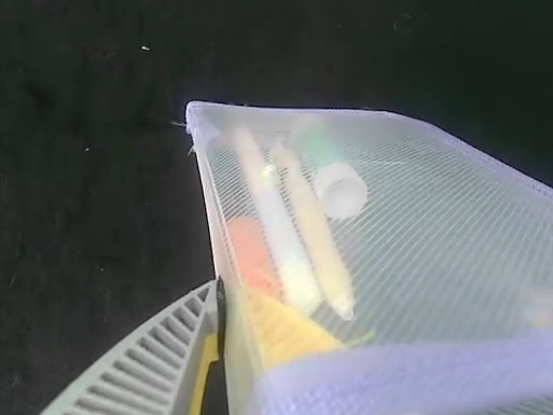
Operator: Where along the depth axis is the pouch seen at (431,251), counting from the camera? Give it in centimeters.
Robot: 21.3
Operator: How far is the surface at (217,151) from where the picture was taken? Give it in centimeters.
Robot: 23.6
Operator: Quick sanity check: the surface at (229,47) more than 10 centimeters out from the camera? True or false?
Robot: true
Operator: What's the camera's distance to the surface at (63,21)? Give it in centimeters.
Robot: 25.1
